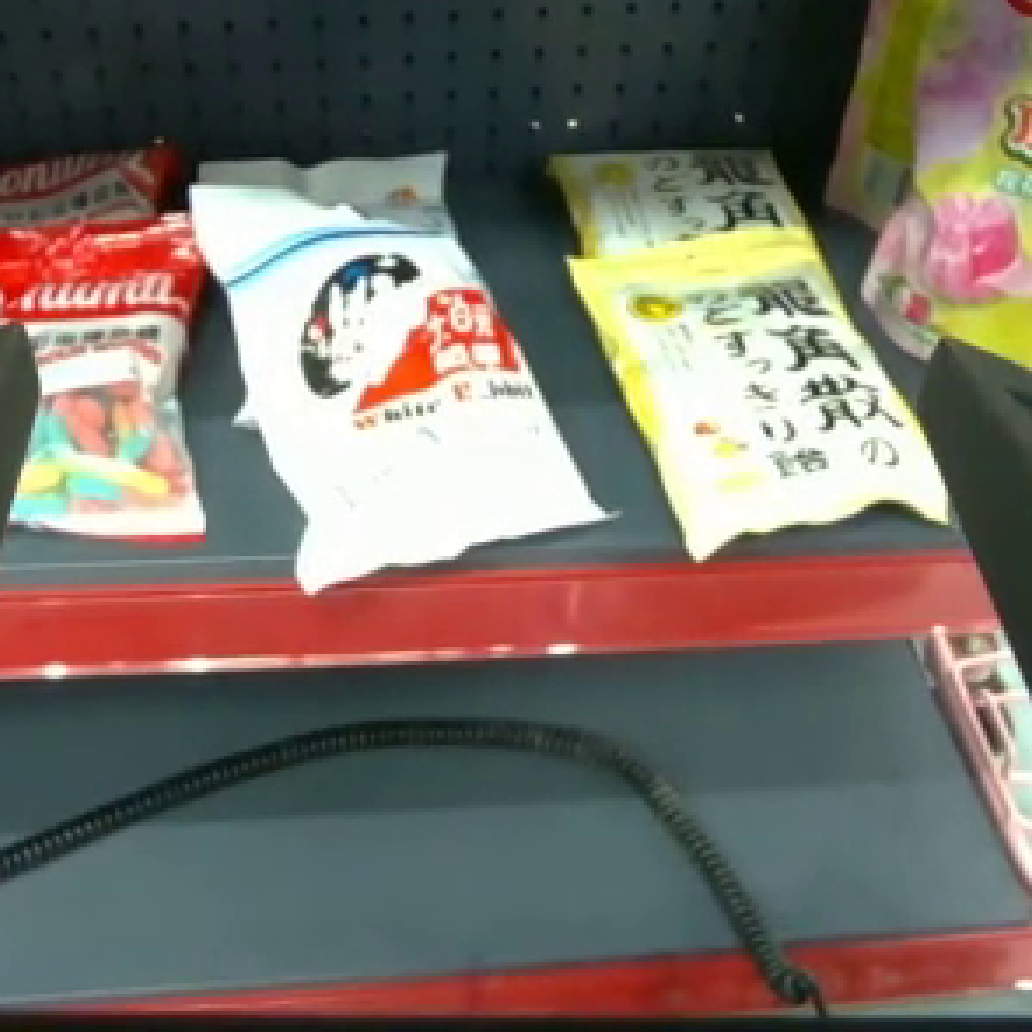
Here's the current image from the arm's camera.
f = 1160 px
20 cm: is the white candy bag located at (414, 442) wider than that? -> No
